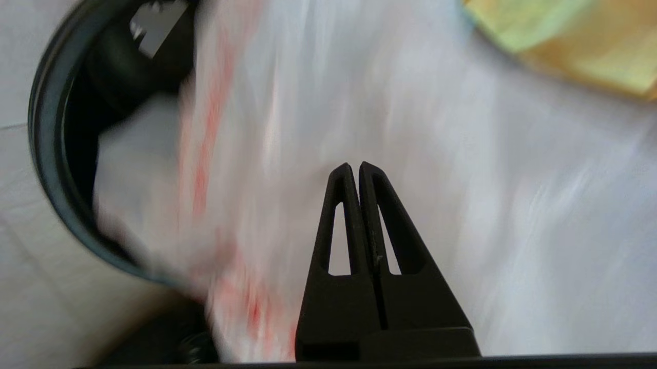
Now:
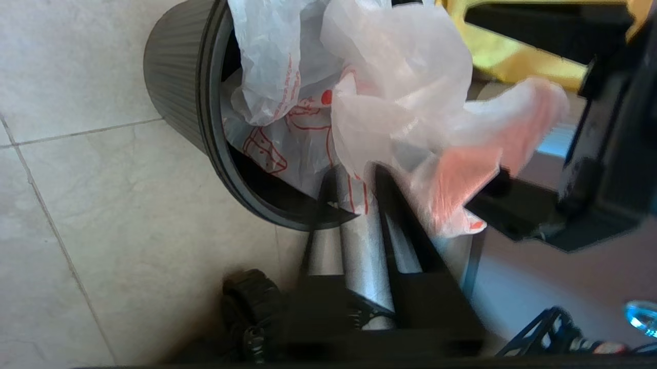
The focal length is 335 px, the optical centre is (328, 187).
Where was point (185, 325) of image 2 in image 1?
[155, 298]
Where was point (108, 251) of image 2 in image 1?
[65, 238]
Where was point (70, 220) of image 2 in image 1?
[18, 211]
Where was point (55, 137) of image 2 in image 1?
out of view
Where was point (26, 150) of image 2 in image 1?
out of view
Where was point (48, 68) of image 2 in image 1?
out of view
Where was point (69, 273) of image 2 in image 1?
[26, 258]
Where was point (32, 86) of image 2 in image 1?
out of view
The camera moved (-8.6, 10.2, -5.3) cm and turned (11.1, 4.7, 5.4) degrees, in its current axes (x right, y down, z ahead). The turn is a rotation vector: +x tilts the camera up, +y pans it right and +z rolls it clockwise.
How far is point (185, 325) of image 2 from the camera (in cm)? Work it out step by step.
Match in image 1: (155, 298)
Lens distortion: small
Corrected for the turn = (155, 298) rotated by (-11.1, -4.7, -5.4) degrees = (116, 404)
Parallax in y = 404 - 325 = 79 px
Pixels from centre = 404 - 187 = 217 px
Depth = (focal length * move down - pixels from centre * move ahead) / parallax = (335 * 10.2 - 217 * (-5.3)) / 79 = (3417 - (-1150.1)) / 79 = 4567.1 / 79 = 57.8 cm
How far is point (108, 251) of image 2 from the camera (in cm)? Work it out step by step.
Match in image 1: (65, 238)
Lens distortion: small
Corrected for the turn = (65, 238) rotated by (-11.1, -4.7, -5.4) degrees = (9, 344)
Parallax in x = 9 - 108 = -99 px
Pixels from centre = 9 - 328 = -319 px
Depth = (focal length * move right - pixels from centre * move ahead) / parallax = (335 * (-8.6) - (-319) * (-5.3)) / (-99) = (-2881 - 1690.7) / (-99) = -4571.7 / (-99) = 46.2 cm
